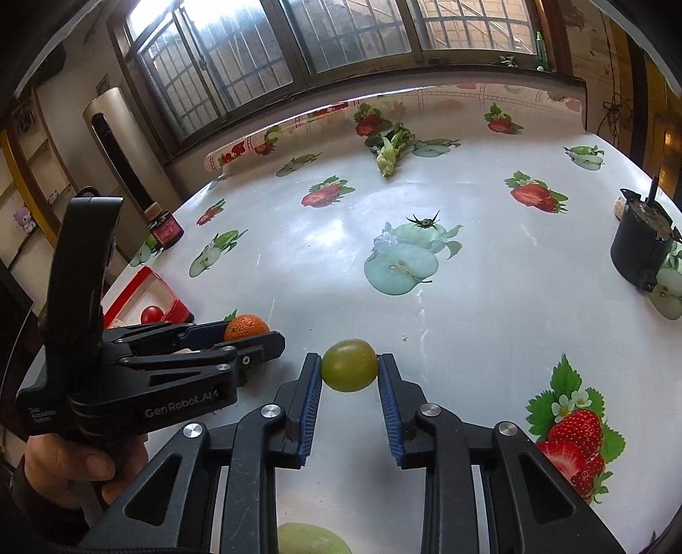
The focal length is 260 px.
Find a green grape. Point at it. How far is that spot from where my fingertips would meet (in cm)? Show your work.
Where the fingertips would meet: at (350, 366), depth ≈ 12.9 cm
Green grape: at (349, 365), depth ≈ 11.3 cm
Forward = object depth − fingertip depth = 11.3 − 12.9 = -1.6 cm
Right of the fingertips ≈ -0.1 cm
Down from the fingertips ≈ -0.5 cm
Total distance = √(forward² + right² + down²) = √((-1.6)² + (-0.1)² + (-0.5)²) = 1.7 cm
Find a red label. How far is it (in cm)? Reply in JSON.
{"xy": [165, 227], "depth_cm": 40.0}
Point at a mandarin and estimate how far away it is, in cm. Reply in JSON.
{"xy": [246, 326], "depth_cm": 17.7}
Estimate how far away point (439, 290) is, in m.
0.18
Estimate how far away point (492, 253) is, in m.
0.19
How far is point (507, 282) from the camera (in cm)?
16.8
